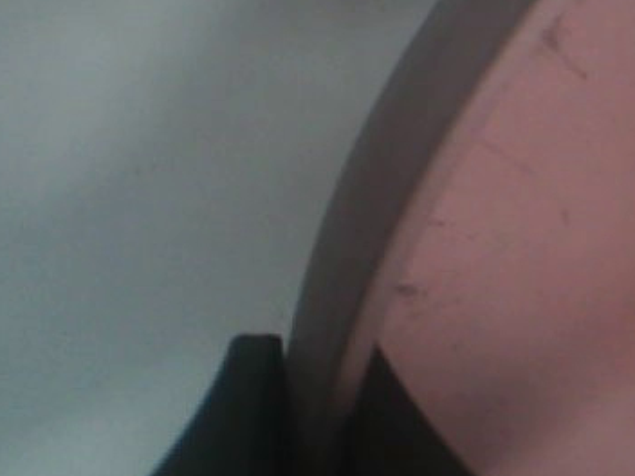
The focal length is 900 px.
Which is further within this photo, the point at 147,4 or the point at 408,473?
the point at 147,4

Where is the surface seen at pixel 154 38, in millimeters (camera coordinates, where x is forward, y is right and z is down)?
(182, -33, -41)

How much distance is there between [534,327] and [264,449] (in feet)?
0.186

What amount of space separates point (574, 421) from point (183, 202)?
0.097 m

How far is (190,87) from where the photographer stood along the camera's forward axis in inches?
7.46

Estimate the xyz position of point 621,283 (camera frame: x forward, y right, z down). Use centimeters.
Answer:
(14.1, 4.7, 0.7)

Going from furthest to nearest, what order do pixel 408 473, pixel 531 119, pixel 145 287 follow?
pixel 145 287 > pixel 531 119 > pixel 408 473

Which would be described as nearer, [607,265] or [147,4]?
[607,265]

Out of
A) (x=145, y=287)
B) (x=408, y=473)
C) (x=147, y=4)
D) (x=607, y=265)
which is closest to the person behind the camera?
(x=408, y=473)

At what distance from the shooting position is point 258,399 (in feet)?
0.321

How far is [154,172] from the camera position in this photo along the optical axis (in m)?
0.195

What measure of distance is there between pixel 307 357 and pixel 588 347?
0.061 metres

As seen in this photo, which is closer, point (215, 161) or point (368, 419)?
point (368, 419)

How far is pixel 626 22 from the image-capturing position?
0.117 meters

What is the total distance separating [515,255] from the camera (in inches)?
4.97

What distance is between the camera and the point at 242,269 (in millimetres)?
218

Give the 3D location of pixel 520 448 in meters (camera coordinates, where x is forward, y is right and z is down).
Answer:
(0.139, 0.030, 0.031)

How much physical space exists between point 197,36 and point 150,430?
9.9 centimetres

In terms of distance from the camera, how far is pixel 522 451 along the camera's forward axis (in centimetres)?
13.9

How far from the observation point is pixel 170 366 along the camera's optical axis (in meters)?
0.221

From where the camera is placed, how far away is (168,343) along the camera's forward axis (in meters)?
0.218
